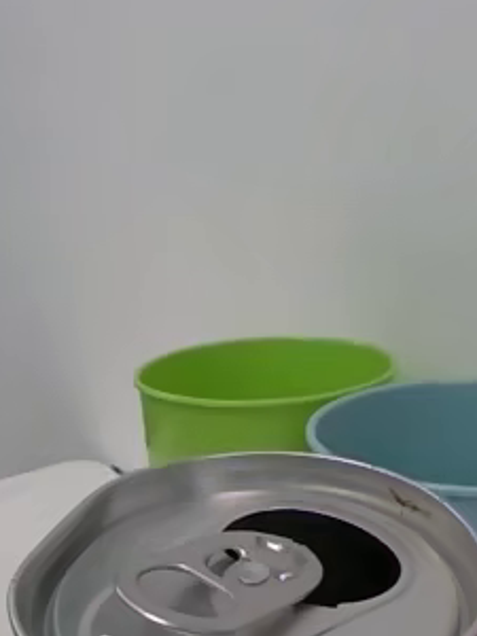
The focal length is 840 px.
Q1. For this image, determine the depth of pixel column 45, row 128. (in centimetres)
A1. 99

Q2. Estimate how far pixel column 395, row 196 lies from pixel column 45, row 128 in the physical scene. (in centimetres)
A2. 56

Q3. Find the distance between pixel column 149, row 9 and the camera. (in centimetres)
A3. 76

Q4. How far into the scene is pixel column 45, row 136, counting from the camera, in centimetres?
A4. 99

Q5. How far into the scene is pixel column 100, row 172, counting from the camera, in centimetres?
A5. 89

